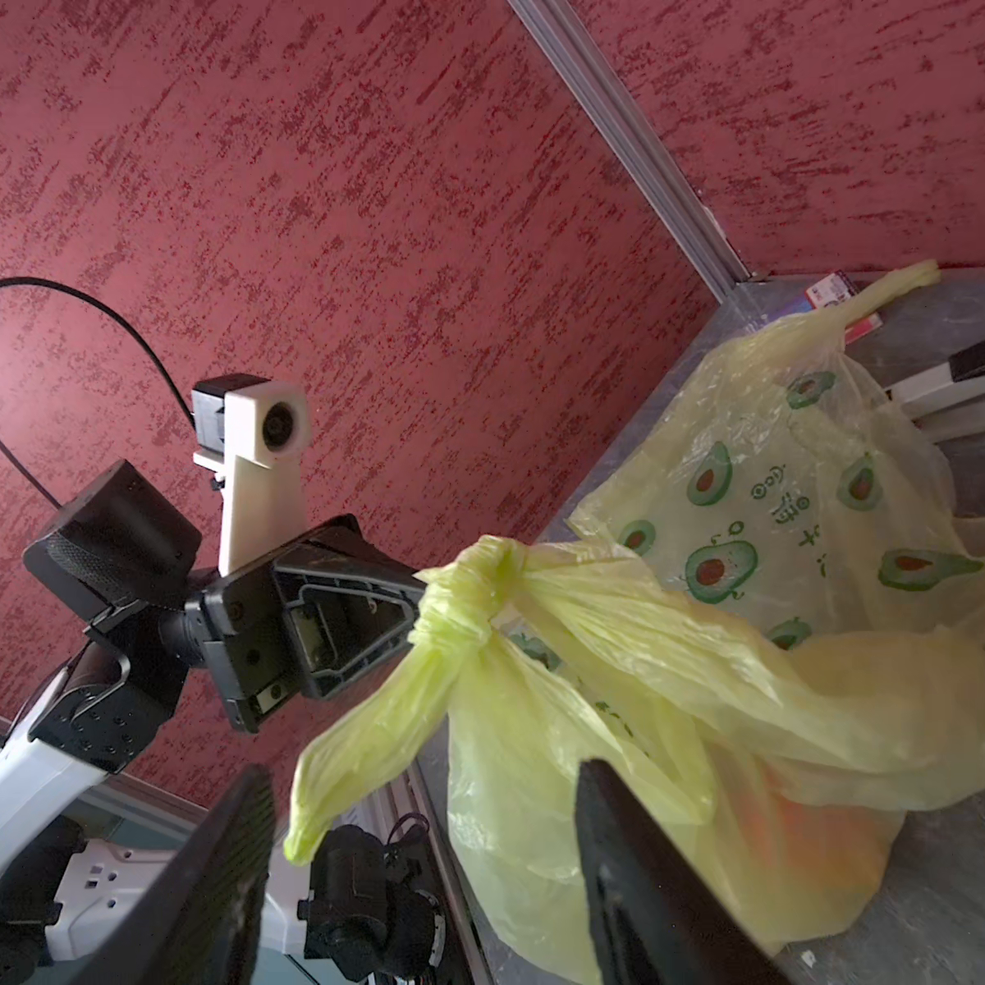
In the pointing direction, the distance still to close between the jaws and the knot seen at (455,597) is four inches.
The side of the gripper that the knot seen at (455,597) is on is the right.
